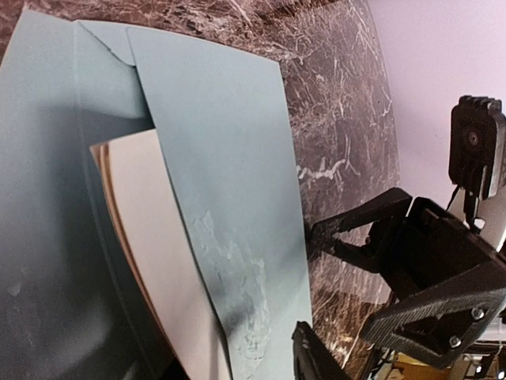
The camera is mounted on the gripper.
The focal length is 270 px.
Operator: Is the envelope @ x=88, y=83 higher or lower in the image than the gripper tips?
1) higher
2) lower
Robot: 1
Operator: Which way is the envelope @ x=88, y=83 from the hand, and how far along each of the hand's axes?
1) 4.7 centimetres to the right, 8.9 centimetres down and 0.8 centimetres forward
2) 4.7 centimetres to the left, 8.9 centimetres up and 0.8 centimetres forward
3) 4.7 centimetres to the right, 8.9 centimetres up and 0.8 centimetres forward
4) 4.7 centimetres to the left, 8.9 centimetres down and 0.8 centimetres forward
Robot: 2
